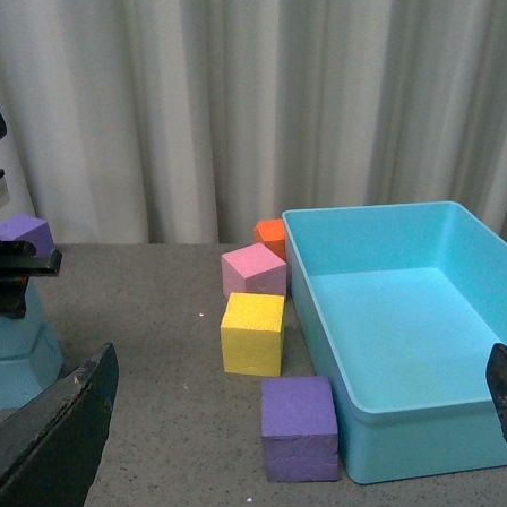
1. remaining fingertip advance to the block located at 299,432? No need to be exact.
Approx. 15 cm.
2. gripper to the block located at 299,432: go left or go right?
Right.
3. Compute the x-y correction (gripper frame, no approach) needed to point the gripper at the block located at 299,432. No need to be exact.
Right by 2 cm; down by 22 cm.
